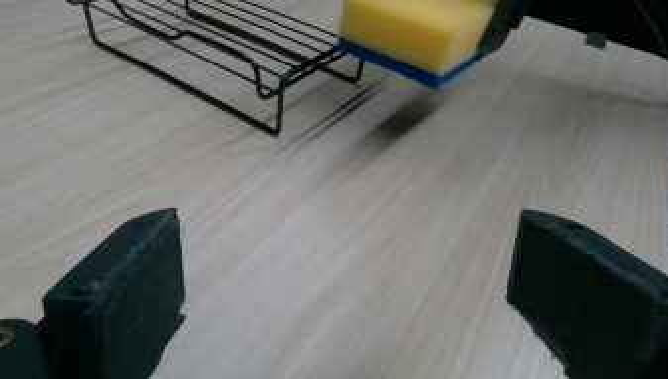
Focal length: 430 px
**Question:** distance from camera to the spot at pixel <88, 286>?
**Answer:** 6.2 cm

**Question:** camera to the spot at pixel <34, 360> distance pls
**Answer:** 5.3 cm

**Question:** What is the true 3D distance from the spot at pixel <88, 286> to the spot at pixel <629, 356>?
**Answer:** 8.6 cm

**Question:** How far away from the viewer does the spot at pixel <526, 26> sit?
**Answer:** 54.1 cm

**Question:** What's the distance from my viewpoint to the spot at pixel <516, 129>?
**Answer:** 35.0 cm

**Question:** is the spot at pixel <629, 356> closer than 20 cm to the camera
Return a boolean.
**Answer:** True

